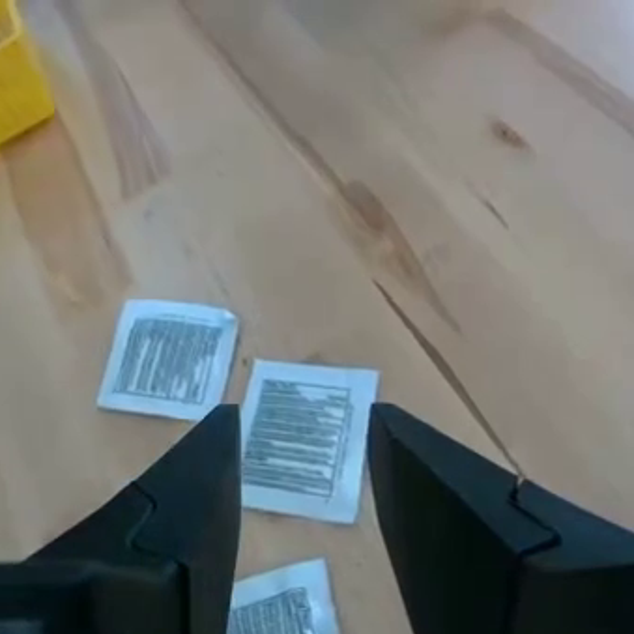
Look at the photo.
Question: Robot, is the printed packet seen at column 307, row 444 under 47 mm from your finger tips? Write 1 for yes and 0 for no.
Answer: 0

